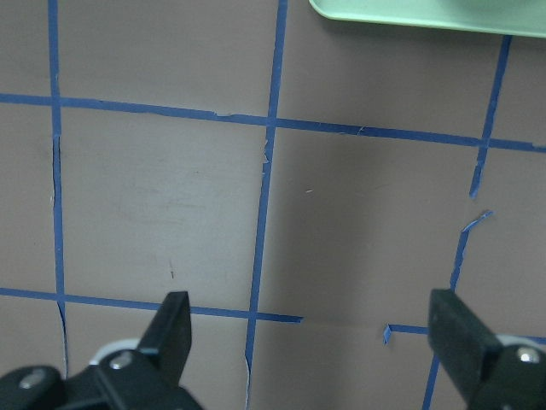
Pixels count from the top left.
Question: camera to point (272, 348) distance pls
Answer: 51.0cm

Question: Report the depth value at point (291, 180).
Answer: 45.8cm

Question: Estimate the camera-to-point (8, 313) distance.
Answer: 50.3cm

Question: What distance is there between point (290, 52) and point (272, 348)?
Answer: 35.6cm

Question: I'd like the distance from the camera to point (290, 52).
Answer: 42.5cm

